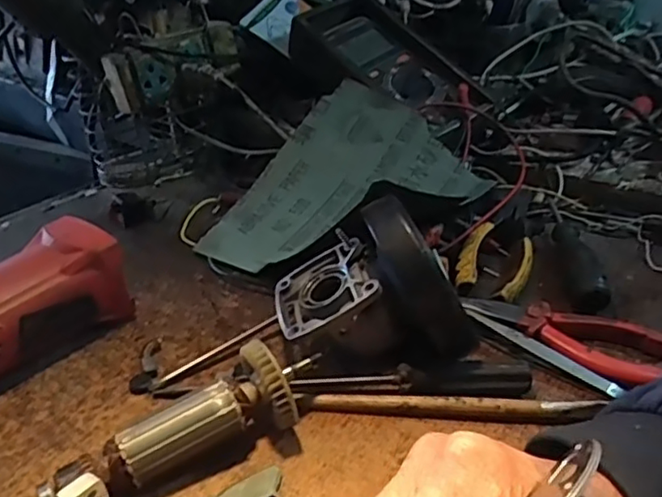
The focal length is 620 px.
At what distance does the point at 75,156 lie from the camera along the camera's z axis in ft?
2.964

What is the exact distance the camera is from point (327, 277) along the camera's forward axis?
1.296 feet

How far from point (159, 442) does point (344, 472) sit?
9.5 cm

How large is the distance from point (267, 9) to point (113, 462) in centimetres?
57.0

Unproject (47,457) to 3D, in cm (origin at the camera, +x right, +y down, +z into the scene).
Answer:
(-15.2, 11.2, 33.5)

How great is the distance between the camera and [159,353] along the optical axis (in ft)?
1.338

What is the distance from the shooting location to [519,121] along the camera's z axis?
705 mm

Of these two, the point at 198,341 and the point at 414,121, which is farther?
the point at 414,121

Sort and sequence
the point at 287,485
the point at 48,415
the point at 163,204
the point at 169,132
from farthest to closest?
the point at 169,132
the point at 163,204
the point at 48,415
the point at 287,485

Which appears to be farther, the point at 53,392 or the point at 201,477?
the point at 53,392

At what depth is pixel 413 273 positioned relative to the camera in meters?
0.346

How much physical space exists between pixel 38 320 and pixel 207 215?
224 millimetres

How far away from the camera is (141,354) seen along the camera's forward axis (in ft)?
1.325

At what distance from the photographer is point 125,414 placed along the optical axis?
0.364 m

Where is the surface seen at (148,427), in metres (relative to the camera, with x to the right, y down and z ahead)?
(-0.090, 0.089, 0.309)

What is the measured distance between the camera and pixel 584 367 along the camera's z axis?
37.2 centimetres

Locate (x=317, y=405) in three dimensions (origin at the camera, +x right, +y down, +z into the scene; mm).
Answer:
(-8, 91, 359)

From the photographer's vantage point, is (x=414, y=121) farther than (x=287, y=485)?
Yes

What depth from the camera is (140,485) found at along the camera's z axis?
0.305 m

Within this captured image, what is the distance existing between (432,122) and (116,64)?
0.994 feet

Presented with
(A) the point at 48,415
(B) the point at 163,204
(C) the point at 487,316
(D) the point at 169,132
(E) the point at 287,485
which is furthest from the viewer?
(D) the point at 169,132

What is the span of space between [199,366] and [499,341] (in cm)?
19.3

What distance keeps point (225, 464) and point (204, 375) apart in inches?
2.87
